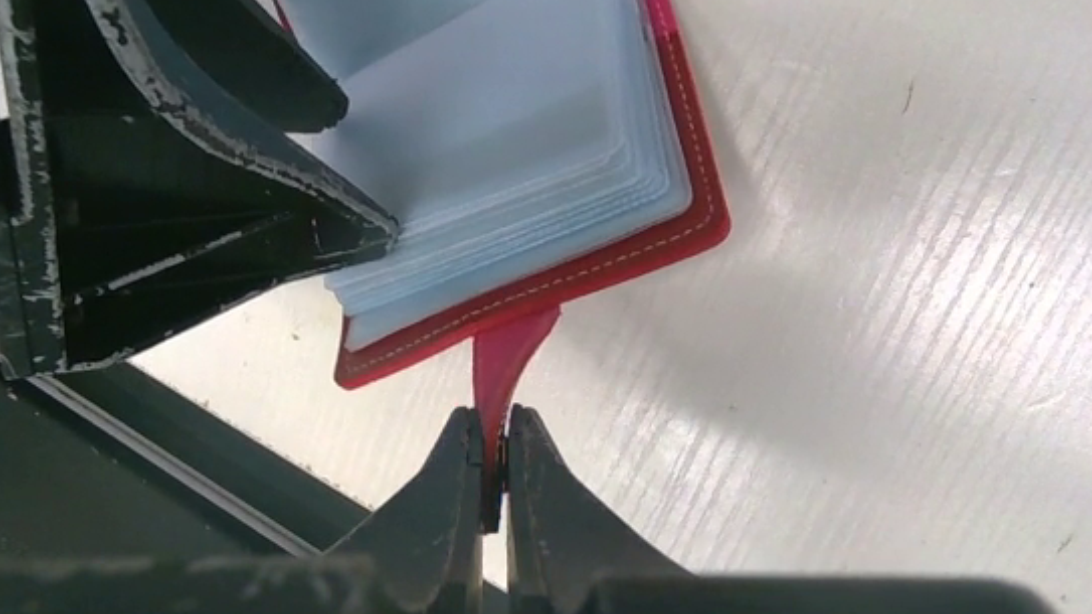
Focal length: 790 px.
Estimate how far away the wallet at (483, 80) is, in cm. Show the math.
Physical size: about 8.7 cm
Edges: (349, 109), (681, 38)
Size in pixels = sqrt((681 - 349)^2 + (109 - 38)^2) = 340 px
Depth = focal length * physical size / size in pixels = 790 * 8.7 / 340 = 20.2 cm
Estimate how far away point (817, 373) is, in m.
0.192
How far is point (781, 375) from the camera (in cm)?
19.5
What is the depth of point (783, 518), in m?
0.200
